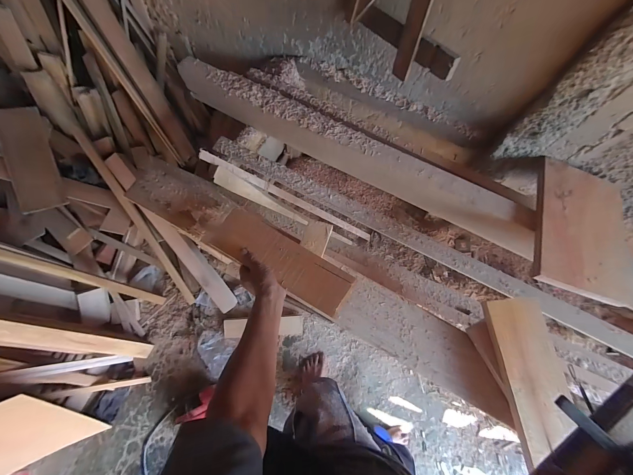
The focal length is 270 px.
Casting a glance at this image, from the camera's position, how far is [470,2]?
1.911 feet

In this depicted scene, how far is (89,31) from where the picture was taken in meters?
0.906

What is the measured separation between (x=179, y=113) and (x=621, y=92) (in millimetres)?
1494

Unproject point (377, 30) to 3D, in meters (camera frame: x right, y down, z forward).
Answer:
(0.151, -0.514, 0.666)

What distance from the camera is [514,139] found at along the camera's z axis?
73.7cm

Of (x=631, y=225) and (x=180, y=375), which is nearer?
(x=631, y=225)

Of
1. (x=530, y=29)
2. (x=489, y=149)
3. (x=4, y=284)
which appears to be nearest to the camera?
(x=530, y=29)

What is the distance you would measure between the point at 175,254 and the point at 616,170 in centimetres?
156.3

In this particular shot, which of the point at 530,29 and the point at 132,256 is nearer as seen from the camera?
the point at 530,29

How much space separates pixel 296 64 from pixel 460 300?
36.63 inches

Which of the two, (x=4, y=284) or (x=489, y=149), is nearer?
(x=489, y=149)

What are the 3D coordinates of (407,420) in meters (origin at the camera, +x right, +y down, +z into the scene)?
(0.392, 0.794, 1.162)

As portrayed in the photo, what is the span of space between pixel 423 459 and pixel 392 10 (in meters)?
1.585

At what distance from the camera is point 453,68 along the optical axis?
22.45 inches

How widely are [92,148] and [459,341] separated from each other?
1512 mm

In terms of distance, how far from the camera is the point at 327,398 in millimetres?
622

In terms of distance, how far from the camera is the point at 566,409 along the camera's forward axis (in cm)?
36.5

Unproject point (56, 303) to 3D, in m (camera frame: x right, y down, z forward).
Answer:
(-1.119, 0.285, 1.153)

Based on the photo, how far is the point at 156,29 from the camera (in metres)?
1.108

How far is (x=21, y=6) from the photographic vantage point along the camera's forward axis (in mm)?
951

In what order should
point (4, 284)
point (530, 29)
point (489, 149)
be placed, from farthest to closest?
point (4, 284) > point (489, 149) > point (530, 29)

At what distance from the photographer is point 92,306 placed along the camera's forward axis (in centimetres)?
117.8

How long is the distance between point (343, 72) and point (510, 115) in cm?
50.4
